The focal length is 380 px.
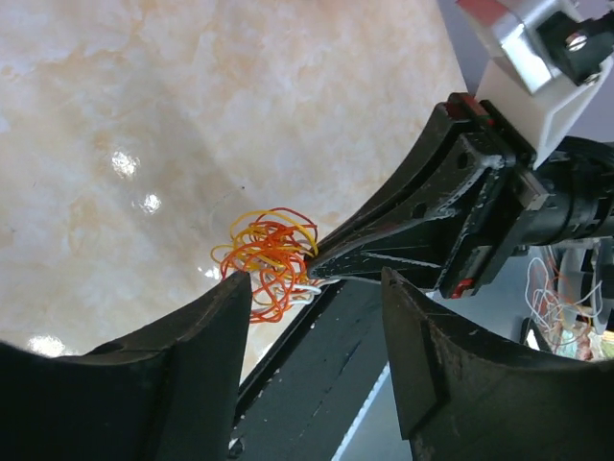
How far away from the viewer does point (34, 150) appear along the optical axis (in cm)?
22.0

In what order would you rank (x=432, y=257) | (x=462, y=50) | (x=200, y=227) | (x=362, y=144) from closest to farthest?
1. (x=432, y=257)
2. (x=200, y=227)
3. (x=362, y=144)
4. (x=462, y=50)

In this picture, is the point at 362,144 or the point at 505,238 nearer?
the point at 505,238

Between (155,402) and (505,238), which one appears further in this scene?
(505,238)

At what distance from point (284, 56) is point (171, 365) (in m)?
0.338

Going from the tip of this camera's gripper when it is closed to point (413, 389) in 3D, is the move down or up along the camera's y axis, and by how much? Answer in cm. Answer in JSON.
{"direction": "down", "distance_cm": 2.2}

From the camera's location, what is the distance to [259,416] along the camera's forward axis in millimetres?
316

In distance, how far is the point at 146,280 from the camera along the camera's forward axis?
26.1cm

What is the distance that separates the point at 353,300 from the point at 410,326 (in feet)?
0.994

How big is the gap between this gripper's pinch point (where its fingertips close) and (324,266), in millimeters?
73

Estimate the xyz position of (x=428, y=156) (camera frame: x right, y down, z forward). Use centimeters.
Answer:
(6.0, -3.9, 19.3)

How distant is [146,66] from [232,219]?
127mm

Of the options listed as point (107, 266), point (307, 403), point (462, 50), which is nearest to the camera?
point (107, 266)

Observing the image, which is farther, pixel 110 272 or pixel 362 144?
pixel 362 144

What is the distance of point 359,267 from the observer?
225mm

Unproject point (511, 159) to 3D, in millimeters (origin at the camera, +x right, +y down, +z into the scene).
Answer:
(87, -31, 162)

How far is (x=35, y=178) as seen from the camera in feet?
0.722

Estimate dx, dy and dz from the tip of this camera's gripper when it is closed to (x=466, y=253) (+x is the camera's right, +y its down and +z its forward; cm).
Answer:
(8.1, -0.8, 4.8)

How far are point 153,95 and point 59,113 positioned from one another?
0.062 meters

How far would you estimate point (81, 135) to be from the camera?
0.776 ft

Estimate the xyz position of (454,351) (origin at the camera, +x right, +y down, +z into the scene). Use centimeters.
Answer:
(2.7, 2.3, 7.1)

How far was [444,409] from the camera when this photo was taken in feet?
0.244

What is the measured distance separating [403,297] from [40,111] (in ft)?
0.784

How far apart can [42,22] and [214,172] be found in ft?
0.453

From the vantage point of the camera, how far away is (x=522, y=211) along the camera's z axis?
169 millimetres

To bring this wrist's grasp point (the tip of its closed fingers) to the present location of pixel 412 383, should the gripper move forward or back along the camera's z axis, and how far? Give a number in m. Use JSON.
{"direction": "back", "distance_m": 0.051}

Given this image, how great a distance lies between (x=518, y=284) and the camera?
0.698 metres
